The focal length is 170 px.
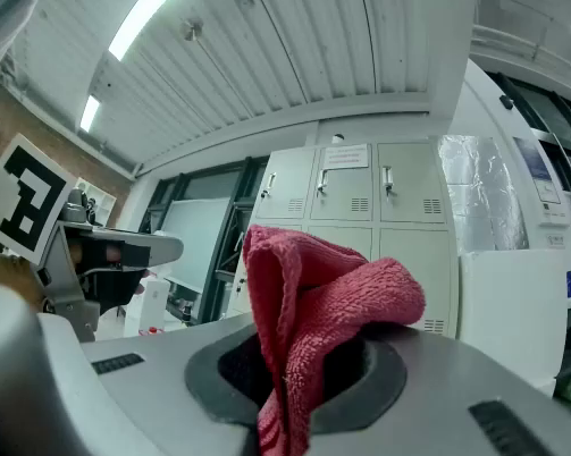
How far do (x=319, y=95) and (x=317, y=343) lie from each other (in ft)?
6.540

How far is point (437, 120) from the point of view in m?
1.037

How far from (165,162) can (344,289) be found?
4313mm

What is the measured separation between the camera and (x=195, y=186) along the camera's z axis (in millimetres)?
3219

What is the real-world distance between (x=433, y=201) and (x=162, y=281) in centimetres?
217.2

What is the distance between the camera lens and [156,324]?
139.8 cm

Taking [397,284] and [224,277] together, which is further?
[224,277]

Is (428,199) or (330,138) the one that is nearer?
(428,199)

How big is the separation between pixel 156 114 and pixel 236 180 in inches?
66.51

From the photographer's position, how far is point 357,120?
141.5 cm

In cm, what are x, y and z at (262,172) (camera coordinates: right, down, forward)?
(-33.7, -79.9, 243.4)

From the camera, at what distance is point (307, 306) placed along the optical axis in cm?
7.7

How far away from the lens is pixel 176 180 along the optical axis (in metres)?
3.504

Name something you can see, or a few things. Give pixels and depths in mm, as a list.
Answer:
- red cloth (320, 329): 67 mm

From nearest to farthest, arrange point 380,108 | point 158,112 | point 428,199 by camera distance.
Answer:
point 428,199 → point 380,108 → point 158,112

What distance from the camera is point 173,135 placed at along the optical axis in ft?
8.352

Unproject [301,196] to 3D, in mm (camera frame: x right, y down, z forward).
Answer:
(75, -149, 808)

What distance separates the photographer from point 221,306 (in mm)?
1811
